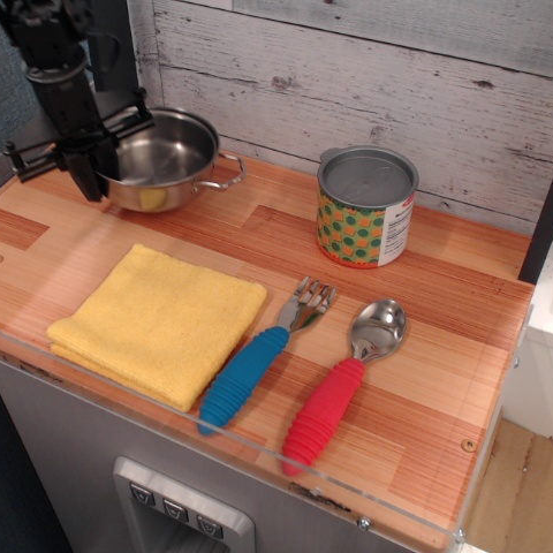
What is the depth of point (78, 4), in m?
0.419
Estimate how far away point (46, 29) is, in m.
0.405
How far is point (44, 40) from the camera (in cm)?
41.1
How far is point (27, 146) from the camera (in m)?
0.455
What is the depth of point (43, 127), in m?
0.466
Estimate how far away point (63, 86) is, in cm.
43.6
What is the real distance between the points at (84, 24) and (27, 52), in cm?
3.9
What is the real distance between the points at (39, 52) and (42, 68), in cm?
1.1
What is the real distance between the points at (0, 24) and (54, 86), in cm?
4.6
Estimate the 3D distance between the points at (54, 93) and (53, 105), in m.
0.008
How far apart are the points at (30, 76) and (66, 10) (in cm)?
4.9
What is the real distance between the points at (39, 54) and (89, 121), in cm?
5.7
